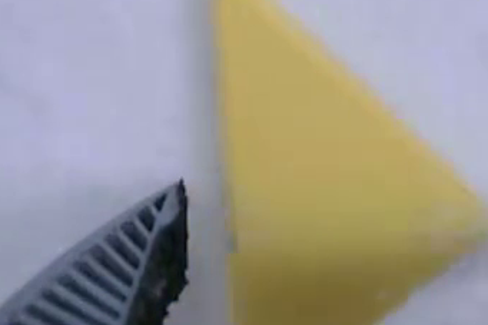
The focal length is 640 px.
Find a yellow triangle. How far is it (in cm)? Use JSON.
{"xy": [349, 214], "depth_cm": 12.1}
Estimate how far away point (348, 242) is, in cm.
12.3
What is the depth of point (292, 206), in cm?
12.1
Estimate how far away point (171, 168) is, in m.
0.128
